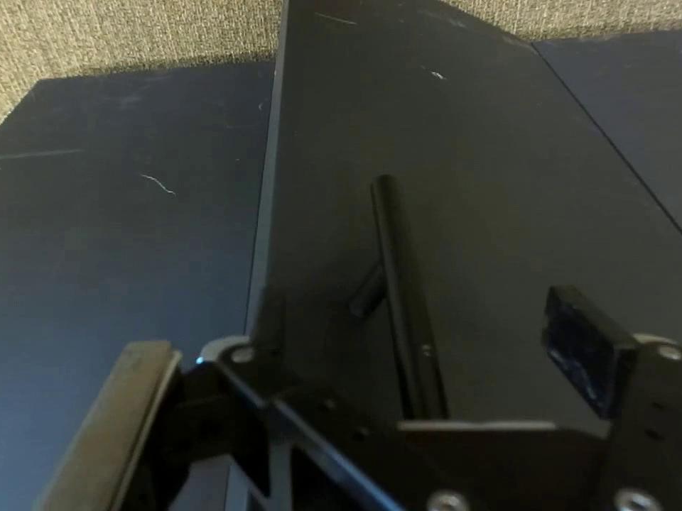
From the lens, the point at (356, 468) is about 7.6 centimeters away.
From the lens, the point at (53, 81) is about 67.4 centimeters away.
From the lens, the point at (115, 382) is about 10.5 centimeters away.
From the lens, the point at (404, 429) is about 9.6 centimeters away.
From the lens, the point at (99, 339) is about 34.1 centimeters away.
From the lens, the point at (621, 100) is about 55.9 centimeters away.
